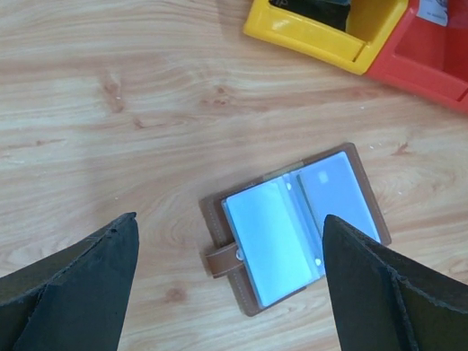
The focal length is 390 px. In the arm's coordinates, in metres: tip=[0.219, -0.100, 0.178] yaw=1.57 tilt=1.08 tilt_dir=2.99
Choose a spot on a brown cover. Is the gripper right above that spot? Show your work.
Brown cover: at (225, 264)
Going straight down, the gripper lands at: (171, 232)
Offset right in the picture: about 0.041 m
Offset up in the picture: about -0.025 m
Picture right, in the arm's axes = (cos(yaw), sin(yaw)) = (cos(1.57), sin(1.57)) = (0.001, 1.000)
Picture up, in the arm's axes = (-sin(yaw), cos(yaw)) = (-1.000, 0.001)
Move = offset right * picture right + offset up * picture up = 0.041 * (0.001, 1.000) + (-0.025) * (-1.000, 0.001) = (0.025, 0.041) m
New position = tip + move = (0.219, -0.100) + (0.025, 0.041) = (0.244, -0.059) m
Length of the move = sqrt(0.025^2 + 0.041^2) = 0.048 m
Lined up (within 0.02 m)? 0.048 >= 0.02, so no
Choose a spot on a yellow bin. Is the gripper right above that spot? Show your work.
Yellow bin: at (346, 48)
Going straight down, the gripper lands at: (171, 232)
Offset right in the picture: about 0.141 m
Offset up in the picture: about 0.160 m
Picture right, in the arm's axes = (cos(yaw), sin(yaw)) = (cos(1.57), sin(1.57)) = (0.001, 1.000)
Picture up, in the arm's axes = (-sin(yaw), cos(yaw)) = (-1.000, 0.001)
Move = offset right * picture right + offset up * picture up = 0.141 * (0.001, 1.000) + 0.160 * (-1.000, 0.001) = (-0.160, 0.141) m
New position = tip + move = (0.219, -0.100) + (-0.160, 0.141) = (0.059, 0.041) m
Length of the move = sqrt((-0.160)^2 + 0.141^2) = 0.213 m
Lined up (within 0.02 m)? 0.213 >= 0.02, so no
